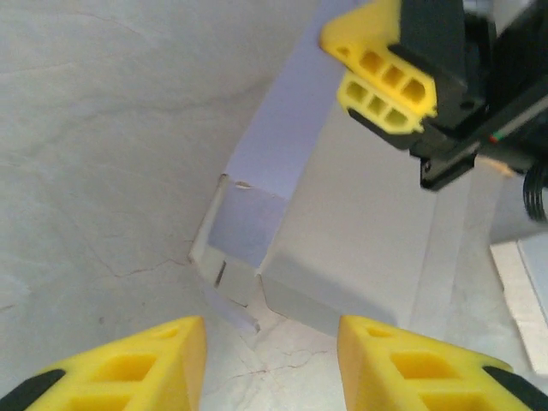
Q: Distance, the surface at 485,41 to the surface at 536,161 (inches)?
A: 2.5 in
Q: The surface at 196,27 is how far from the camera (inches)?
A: 11.6 in
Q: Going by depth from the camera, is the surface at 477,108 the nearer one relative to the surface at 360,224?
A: yep
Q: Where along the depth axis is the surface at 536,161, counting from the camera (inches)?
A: 6.4 in
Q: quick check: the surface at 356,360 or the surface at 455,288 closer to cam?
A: the surface at 356,360
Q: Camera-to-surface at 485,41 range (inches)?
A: 6.1 in
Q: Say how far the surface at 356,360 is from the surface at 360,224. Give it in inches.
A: 9.3 in
